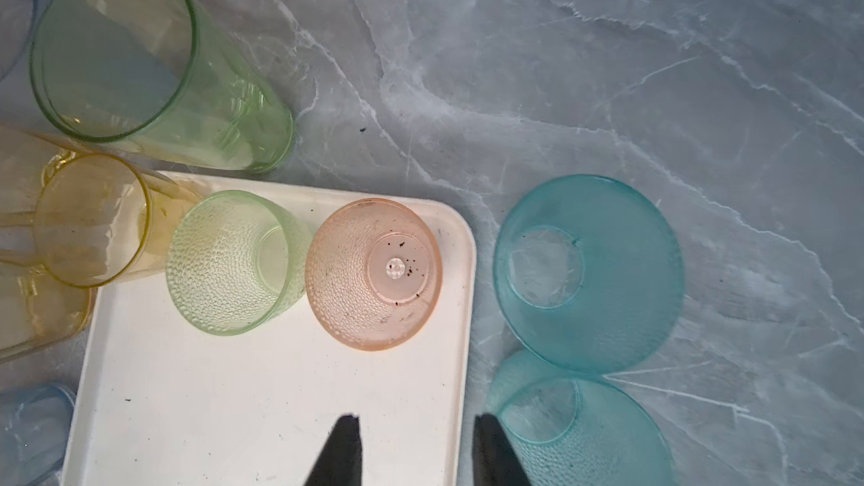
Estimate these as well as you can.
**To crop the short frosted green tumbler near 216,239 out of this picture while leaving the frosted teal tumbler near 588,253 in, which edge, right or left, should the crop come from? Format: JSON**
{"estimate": "left"}

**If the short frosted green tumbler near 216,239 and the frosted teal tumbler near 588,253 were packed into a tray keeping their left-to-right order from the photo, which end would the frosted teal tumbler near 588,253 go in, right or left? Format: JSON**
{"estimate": "right"}

